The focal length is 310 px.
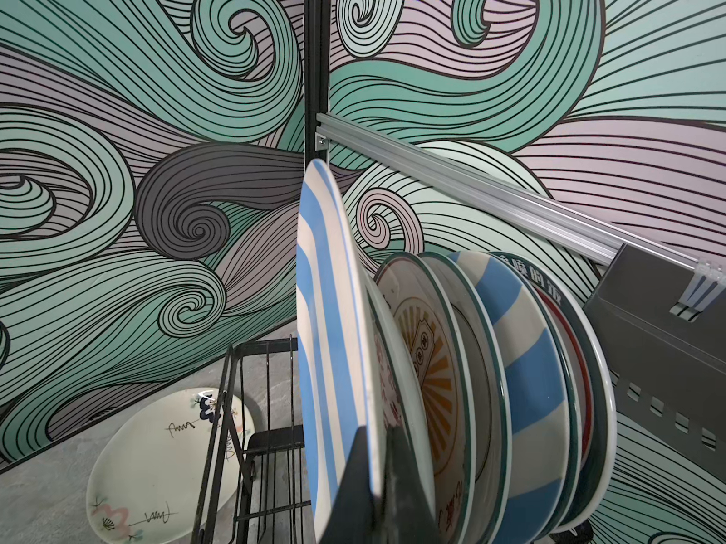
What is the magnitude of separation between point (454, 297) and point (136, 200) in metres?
0.459

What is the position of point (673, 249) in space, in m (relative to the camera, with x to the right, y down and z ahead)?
(0.275, -0.019, 0.256)

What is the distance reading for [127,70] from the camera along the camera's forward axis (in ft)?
1.227

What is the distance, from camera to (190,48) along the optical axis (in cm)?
40.1

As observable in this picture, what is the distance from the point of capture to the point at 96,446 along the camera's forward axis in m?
0.467

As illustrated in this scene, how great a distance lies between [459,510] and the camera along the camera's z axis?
0.490 ft

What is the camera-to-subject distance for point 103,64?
0.360m

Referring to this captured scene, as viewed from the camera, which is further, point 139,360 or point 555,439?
point 139,360

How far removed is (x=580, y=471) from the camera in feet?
0.527

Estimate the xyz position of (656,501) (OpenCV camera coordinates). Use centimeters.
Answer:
(35.2, 25.8, 35.0)

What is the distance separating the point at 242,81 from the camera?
45.8cm

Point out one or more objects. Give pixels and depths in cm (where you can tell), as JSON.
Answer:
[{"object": "racked plates", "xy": [519, 367], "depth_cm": 18.8}, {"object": "striped plate", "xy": [331, 330]}]

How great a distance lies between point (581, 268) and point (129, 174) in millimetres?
573

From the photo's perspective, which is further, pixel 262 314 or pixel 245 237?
pixel 262 314

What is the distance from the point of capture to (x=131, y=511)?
40.4 centimetres

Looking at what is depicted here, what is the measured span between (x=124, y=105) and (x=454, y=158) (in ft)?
1.367

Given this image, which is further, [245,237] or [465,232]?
[245,237]

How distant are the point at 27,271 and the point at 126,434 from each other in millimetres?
242
